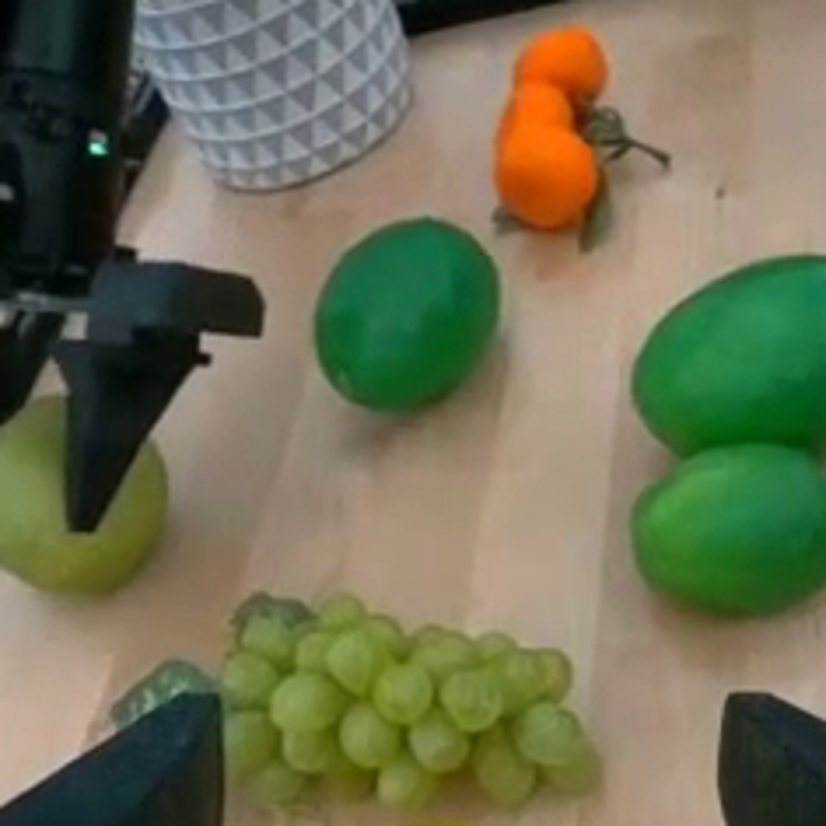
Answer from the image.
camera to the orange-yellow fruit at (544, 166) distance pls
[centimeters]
48.4 centimeters.
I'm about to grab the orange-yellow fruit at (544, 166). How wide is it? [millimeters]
43 millimeters.
